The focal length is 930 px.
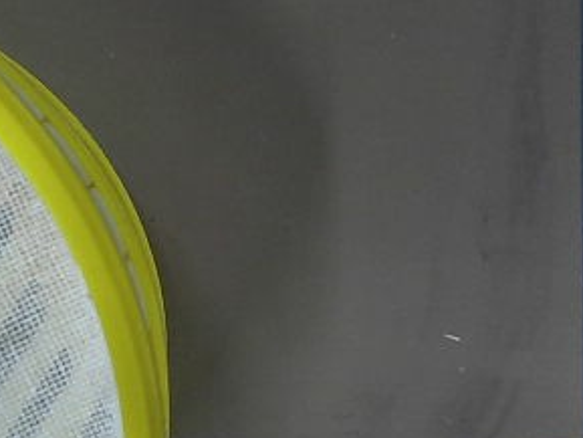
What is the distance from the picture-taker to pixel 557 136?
11.79 inches

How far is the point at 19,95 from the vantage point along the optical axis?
0.531 ft

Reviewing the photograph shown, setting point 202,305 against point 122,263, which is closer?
point 122,263

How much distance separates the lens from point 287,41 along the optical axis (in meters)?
0.285

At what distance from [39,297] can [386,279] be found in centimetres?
13.2

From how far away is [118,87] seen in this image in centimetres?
28.0

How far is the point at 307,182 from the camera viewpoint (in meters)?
0.290

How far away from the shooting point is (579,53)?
0.298 meters

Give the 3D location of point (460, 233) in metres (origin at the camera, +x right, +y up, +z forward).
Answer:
(0.052, -0.004, 0.298)

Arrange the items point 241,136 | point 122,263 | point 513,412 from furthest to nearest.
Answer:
point 513,412 > point 241,136 > point 122,263

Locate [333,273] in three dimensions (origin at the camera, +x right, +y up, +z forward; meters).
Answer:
(0.013, -0.017, 0.294)

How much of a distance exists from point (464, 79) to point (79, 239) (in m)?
0.166

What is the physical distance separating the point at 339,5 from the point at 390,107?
0.035 meters

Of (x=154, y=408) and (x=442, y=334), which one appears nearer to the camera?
(x=154, y=408)

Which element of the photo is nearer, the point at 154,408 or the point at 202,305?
the point at 154,408

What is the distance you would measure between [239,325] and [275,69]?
0.263ft

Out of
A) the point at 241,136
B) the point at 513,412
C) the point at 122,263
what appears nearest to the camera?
the point at 122,263

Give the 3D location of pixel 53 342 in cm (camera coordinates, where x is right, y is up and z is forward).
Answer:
(-5.1, -2.6, 19.5)

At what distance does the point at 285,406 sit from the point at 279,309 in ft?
0.102

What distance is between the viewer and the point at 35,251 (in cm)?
19.2

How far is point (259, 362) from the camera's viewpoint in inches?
11.56

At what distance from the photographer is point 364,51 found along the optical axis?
28.9 cm

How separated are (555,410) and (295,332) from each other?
0.287 ft
